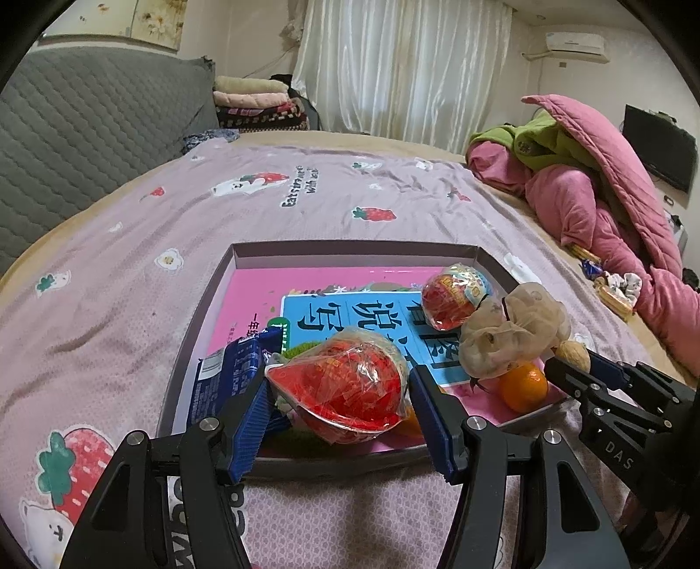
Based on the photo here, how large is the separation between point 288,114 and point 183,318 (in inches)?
70.59

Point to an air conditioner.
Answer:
[573,43]

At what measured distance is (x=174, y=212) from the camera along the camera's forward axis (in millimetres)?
361

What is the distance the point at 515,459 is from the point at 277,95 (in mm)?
1967

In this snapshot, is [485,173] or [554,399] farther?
[485,173]

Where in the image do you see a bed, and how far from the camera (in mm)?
[175, 245], 293 mm

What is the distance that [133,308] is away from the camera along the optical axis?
20.7 cm

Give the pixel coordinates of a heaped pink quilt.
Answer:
[612, 197]

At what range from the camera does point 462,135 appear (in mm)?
2341

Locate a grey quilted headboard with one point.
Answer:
[87, 127]

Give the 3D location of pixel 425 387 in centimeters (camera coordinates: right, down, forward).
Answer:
(3.1, 3.4, 9.7)

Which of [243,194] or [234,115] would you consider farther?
[234,115]

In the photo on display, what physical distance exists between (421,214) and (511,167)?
59.7 centimetres

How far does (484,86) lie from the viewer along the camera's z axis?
1.930m

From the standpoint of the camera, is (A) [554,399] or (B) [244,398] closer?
(B) [244,398]

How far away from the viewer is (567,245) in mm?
466

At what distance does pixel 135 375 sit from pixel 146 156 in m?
0.970

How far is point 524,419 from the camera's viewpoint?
0.126 meters

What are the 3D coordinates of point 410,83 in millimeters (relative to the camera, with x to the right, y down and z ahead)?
(623, -2095, 1936)

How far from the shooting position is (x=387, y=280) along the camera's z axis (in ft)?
0.930

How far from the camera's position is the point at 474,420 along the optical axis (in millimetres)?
75
